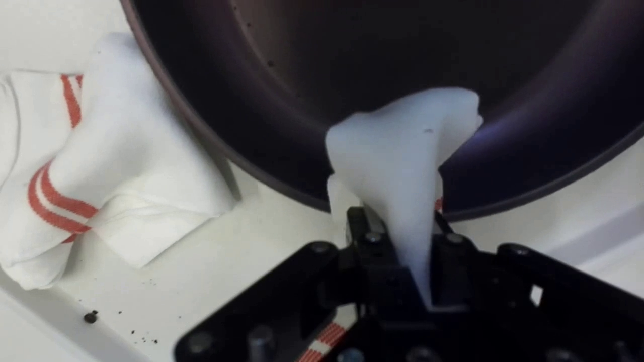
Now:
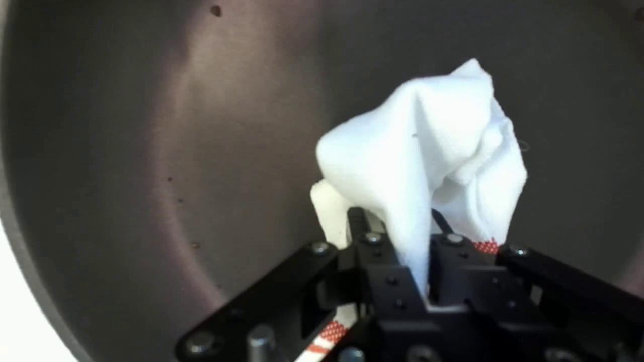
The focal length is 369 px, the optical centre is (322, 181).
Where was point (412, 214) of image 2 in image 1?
moved
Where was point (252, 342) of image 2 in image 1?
on the gripper
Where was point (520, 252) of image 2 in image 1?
on the gripper
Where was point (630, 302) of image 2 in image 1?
on the gripper
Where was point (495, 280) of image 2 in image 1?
on the gripper
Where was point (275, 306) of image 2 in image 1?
on the gripper
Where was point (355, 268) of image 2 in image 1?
on the gripper
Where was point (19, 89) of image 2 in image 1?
out of view
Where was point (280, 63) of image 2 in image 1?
out of view
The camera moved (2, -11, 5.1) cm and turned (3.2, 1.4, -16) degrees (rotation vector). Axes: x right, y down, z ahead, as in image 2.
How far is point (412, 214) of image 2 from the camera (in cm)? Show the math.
Match in image 1: it moved, so can't triangulate
Depth by eye ≈ 13.3 cm
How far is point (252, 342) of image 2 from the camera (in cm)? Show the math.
Match in image 1: it moves with the camera, so can't triangulate
Depth by eye ≈ 8.3 cm
